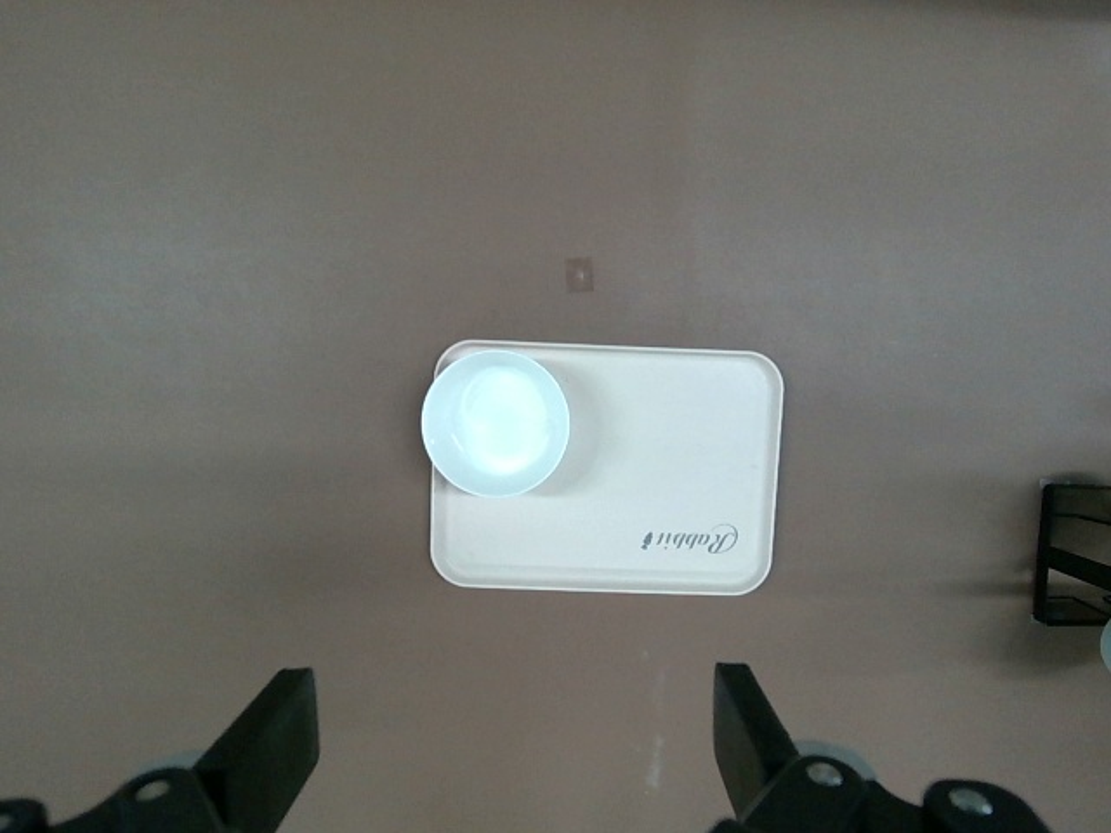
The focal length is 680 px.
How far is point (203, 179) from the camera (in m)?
0.573
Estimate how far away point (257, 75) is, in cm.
56.7
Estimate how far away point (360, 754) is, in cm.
61.9
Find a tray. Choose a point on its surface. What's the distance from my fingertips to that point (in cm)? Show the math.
Where the fingertips would meet: pixel (518, 678), depth: about 16.4 cm
Tray: pixel (657, 502), depth: about 60.5 cm
Forward = object depth - fingertip depth = 60.5 - 16.4 = 44.1 cm
Right of the fingertips: about 9.7 cm
Down from the fingertips: about 0.8 cm
Distance = sqrt(forward^2 + right^2 + down^2) = sqrt(44.1^2 + 9.7^2 + 0.8^2) = 45.2 cm
